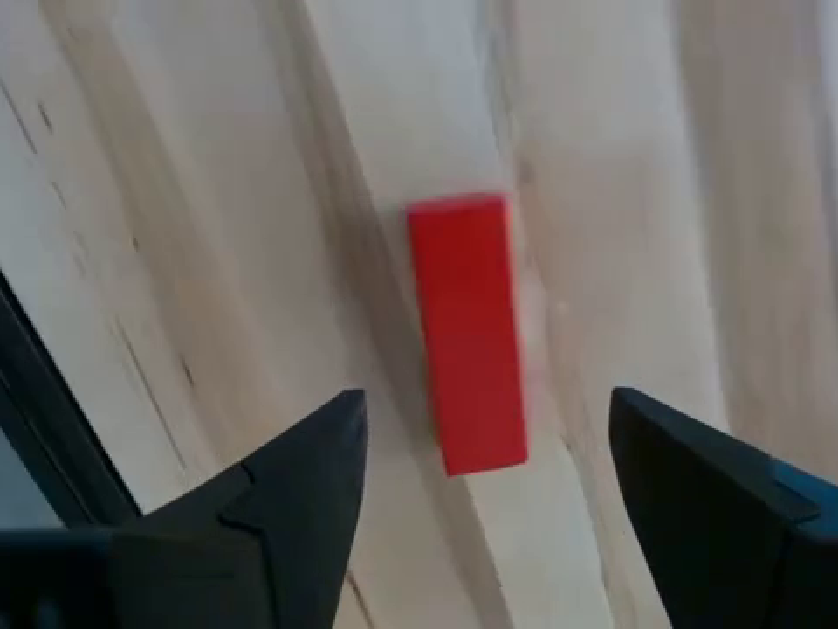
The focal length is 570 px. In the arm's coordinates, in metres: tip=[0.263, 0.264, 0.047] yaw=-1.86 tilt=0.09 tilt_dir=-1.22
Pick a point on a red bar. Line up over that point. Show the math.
Red bar: pixel (467, 332)
Where the gripper would land: (470, 336)
Offset right in the image ≈ -0.001 m
Offset up in the image ≈ 0.002 m
Image right, in the arm's axes = (cos(yaw), sin(yaw)) = (cos(-1.86), sin(-1.86)) = (-0.285, -0.958)
Image up, in the arm's axes = (-sin(yaw), cos(yaw)) = (0.958, -0.285)
Move = offset right × image right + offset up × image up = -0.001 × (-0.285, -0.958) + 0.002 × (0.958, -0.285) = (0.002, 0.000) m
Target = tip + move = (0.263, 0.264) + (0.002, 0.000) = (0.265, 0.264) m
Length of the move = √(0.002² + 0.000²) = 0.002 m
Already lined up (within 0.02 m)? 0.002 < 0.02, so yes
